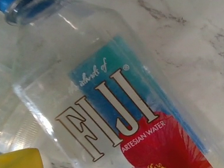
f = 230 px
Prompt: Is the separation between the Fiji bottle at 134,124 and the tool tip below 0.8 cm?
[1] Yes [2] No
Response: 2

